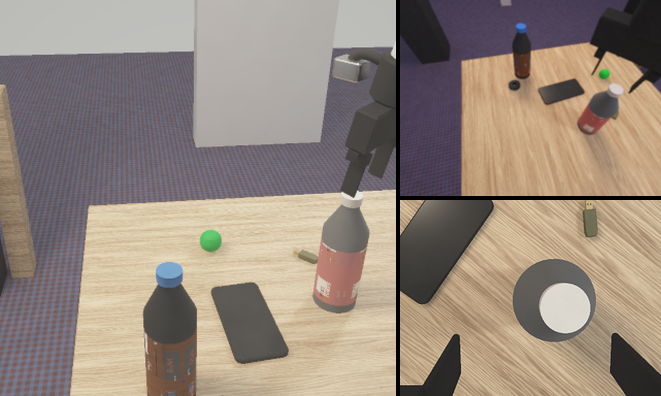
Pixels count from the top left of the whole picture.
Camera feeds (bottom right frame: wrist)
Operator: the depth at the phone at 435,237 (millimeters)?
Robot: I'd say 344 mm.
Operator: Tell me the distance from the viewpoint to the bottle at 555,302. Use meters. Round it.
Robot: Roughly 0.17 m from the viewpoint.
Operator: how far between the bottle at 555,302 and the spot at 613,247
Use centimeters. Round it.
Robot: About 22 cm, straight-line.
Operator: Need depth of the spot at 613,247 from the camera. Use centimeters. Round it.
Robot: It's roughly 36 cm from the lens.
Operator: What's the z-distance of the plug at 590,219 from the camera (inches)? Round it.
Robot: About 14 in.
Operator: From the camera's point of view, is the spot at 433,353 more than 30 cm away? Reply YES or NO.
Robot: YES.
